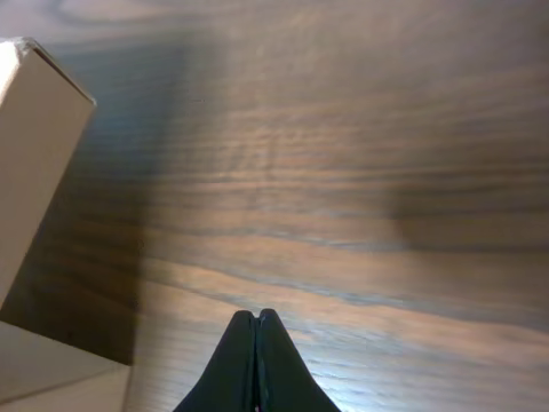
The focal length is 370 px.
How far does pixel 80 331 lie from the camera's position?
236 millimetres

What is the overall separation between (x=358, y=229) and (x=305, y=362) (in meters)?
0.072

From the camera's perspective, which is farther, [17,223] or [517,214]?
[517,214]

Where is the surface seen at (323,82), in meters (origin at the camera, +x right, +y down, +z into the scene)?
(0.028, -0.070, 0.214)

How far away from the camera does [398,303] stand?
17.9 centimetres

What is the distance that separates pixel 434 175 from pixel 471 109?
3.7cm

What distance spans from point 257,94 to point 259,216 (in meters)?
0.076

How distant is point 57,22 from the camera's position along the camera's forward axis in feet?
1.003

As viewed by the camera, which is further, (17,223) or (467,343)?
(467,343)

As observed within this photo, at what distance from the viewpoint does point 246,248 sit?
20.9cm

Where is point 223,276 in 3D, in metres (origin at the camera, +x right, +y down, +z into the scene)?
(-0.029, 0.040, 0.211)

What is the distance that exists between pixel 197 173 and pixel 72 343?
0.460 feet

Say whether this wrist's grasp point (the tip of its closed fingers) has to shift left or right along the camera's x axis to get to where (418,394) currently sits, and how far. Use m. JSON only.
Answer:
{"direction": "right", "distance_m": 0.070}

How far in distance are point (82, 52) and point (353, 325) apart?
28.5 cm

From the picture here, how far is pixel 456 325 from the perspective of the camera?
0.556ft

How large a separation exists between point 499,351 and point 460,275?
34 millimetres

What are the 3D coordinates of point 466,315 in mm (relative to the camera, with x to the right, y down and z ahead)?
(85, 48, 169)

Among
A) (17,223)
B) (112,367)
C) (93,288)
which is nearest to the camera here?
(17,223)

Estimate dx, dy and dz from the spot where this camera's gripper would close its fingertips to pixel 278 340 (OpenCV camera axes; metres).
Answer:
(0.007, -0.006, -0.017)

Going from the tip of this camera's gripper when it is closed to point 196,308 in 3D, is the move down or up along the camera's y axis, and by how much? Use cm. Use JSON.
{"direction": "down", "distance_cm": 2.5}

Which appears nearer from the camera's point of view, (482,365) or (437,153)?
(482,365)

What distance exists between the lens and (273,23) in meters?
0.233

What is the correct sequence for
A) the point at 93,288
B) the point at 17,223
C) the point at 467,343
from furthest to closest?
the point at 93,288
the point at 467,343
the point at 17,223

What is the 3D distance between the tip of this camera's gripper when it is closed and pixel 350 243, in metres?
0.108

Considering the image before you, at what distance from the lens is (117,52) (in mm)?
275

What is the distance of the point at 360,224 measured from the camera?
0.629ft

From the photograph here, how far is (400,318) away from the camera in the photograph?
17.7 centimetres
